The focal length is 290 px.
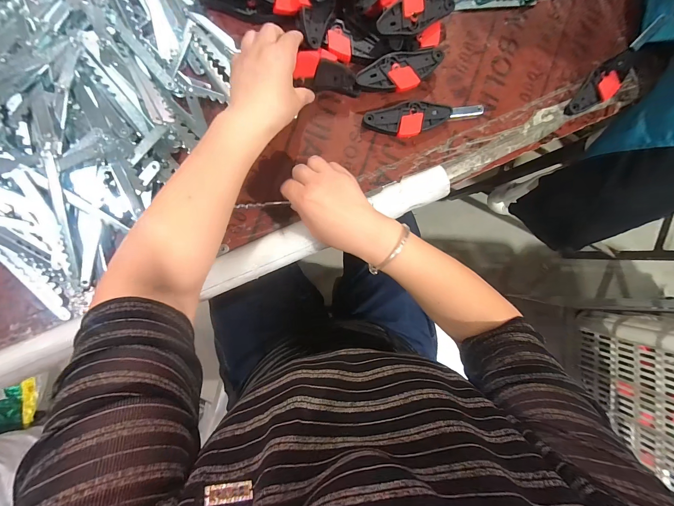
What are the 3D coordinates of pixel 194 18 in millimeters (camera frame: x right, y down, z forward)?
(-185, -304, 371)

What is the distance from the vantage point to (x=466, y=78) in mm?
414

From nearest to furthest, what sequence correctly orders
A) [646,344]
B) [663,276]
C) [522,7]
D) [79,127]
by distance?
1. [79,127]
2. [522,7]
3. [646,344]
4. [663,276]

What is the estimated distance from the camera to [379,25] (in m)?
0.368

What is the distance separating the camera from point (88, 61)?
0.325 meters

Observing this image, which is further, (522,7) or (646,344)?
(646,344)

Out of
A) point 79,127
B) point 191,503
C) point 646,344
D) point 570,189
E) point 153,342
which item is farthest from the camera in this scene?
point 646,344

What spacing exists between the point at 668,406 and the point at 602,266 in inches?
29.82

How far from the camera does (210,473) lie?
0.177 meters

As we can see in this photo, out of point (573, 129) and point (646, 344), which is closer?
point (573, 129)

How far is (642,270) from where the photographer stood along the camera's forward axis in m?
1.213

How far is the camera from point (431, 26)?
394 millimetres

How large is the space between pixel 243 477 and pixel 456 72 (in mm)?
520

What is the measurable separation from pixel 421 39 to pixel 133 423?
0.516 metres

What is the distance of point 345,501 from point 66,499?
147 millimetres

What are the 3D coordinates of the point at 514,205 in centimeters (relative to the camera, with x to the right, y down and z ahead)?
(46.5, -12.5, 75.0)

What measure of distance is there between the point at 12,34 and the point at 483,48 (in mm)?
582

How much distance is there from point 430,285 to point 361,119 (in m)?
0.245

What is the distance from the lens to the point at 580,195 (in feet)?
1.643

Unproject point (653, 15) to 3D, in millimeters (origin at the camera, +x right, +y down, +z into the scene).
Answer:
(478, -358, 432)

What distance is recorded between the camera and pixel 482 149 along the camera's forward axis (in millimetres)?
418

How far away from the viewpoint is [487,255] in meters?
1.173

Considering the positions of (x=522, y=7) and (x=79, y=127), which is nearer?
(x=79, y=127)
